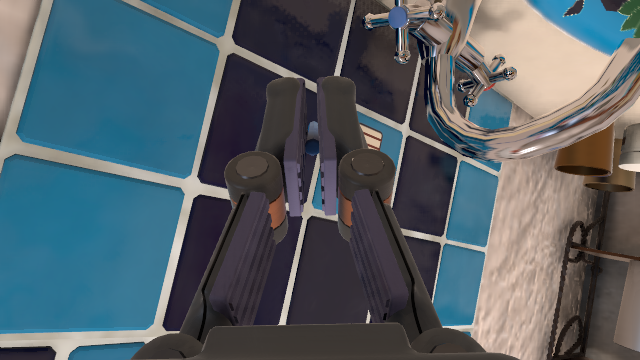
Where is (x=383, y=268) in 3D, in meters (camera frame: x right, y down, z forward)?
(0.013, 0.018, 0.081)

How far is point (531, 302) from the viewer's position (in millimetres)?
621

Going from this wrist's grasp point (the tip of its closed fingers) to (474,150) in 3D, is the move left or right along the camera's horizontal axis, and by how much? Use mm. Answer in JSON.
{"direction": "right", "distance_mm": 107}

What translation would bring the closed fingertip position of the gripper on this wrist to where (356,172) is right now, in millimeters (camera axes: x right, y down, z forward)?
(12, 16, -35)

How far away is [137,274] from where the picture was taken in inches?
9.71

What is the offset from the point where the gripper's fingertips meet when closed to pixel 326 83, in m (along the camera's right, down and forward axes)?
(0.005, -0.015, -0.004)

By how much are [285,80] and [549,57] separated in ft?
1.221

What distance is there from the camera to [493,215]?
1.702ft

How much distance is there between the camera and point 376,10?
35.9 cm

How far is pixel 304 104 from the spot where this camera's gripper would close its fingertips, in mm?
9

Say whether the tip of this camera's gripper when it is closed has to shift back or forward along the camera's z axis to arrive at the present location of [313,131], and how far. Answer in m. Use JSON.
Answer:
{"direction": "forward", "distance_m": 0.023}

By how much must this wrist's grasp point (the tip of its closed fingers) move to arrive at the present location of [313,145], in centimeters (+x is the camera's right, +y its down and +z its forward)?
(0.1, 0.6, -0.3)

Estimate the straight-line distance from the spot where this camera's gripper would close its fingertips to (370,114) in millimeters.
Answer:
240

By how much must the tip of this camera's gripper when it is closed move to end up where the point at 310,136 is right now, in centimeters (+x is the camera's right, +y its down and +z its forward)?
(-0.1, 0.2, 0.7)

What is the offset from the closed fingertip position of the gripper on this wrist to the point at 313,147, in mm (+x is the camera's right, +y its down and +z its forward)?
(1, 7, -3)

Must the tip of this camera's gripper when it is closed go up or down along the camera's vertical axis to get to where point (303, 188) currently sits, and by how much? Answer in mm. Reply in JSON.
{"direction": "down", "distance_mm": 20}

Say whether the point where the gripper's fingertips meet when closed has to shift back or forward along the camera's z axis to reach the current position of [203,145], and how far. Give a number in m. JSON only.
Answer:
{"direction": "forward", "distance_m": 0.134}

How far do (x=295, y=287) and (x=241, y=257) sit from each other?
25.1 cm

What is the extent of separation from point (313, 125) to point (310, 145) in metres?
0.063

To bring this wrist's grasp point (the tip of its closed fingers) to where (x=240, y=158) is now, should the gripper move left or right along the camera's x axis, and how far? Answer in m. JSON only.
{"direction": "left", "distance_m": 0.019}
